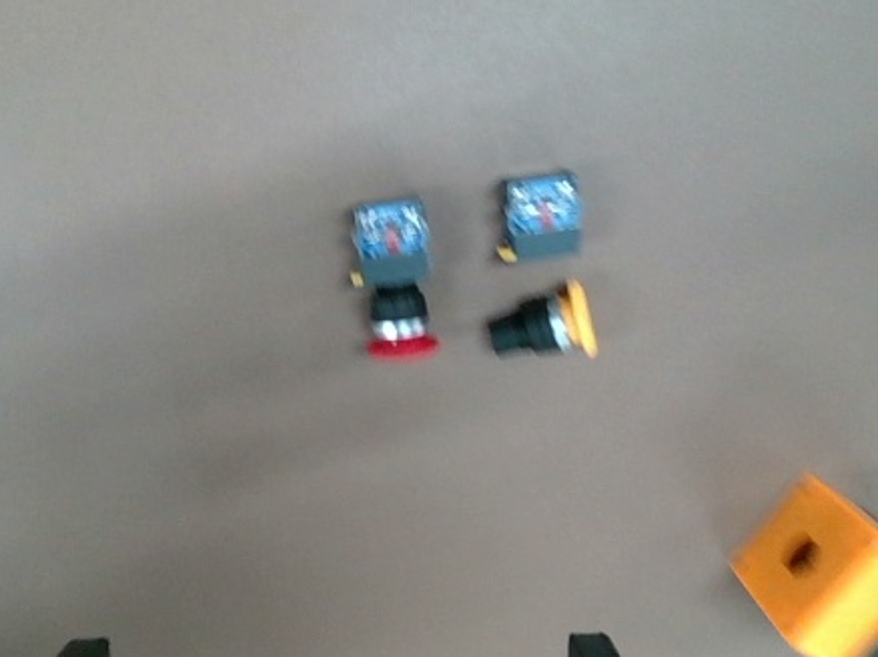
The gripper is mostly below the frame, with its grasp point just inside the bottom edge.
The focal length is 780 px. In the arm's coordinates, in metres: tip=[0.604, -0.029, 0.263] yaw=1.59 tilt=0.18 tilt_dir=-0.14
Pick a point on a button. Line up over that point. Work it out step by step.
Button: at (397, 329)
Spot straight below the gripper: (378, 346)
Offset right in the picture ~ 0.010 m
Offset up in the picture ~ 0.012 m
Picture right, in the arm's axes = (cos(yaw), sin(yaw)) = (cos(1.59), sin(1.59)) = (-0.019, 1.000)
Picture up, in the arm's axes = (-sin(yaw), cos(yaw)) = (-1.000, -0.019)
Move = offset right * picture right + offset up * picture up = 0.010 * (-0.019, 1.000) + 0.012 * (-1.000, -0.019) = (-0.012, 0.010) m
New position = tip + move = (0.604, -0.029) + (-0.012, 0.010) = (0.592, -0.019) m
Length of the move = sqrt((-0.012)**2 + 0.010**2) = 0.016 m
Lined up before the move (within 0.02 m)? 0.016 < 0.02, so yes
